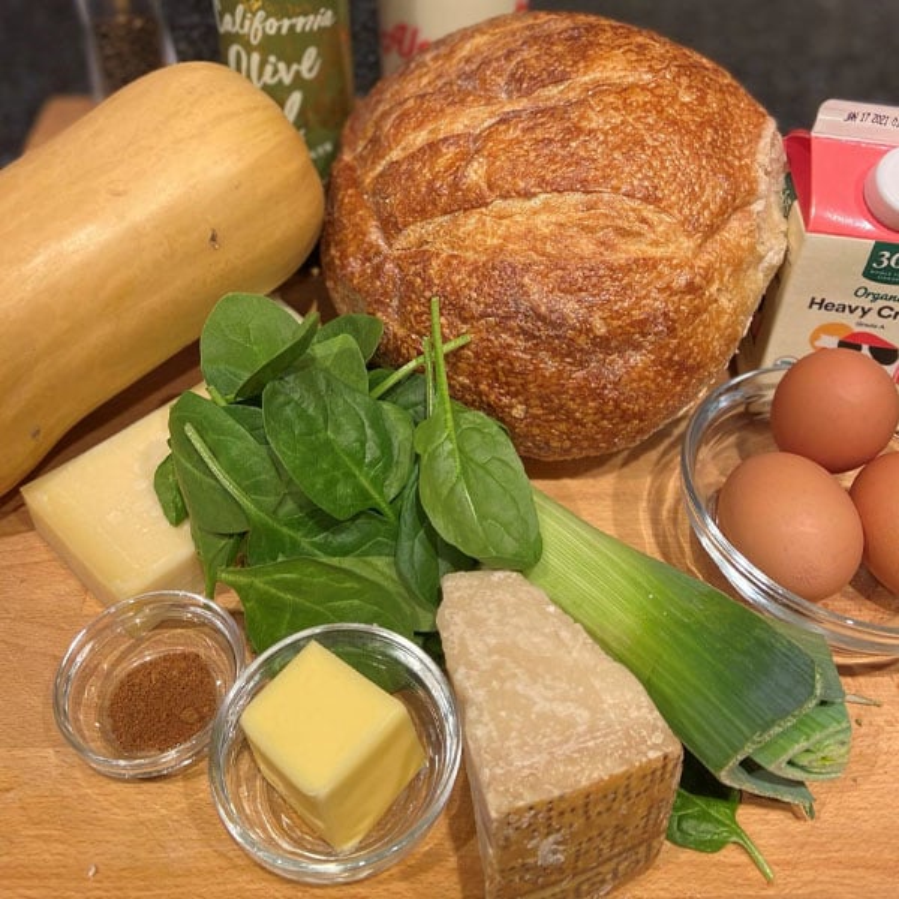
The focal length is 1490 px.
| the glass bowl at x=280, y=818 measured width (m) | 0.077 |
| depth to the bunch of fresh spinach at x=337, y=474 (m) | 0.488 |
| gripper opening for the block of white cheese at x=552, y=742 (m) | 0.058 |
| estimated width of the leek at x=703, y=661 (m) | 0.042 |
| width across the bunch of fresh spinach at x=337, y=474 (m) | 0.126 |
